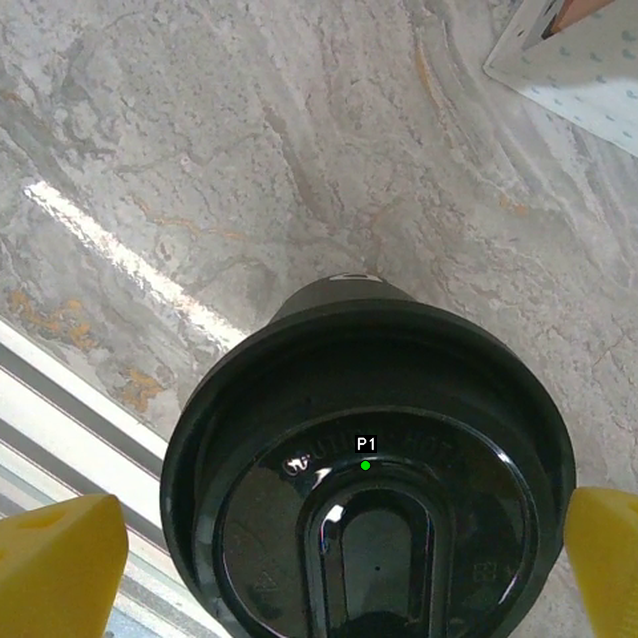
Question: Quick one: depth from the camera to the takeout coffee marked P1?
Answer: 3.8 in

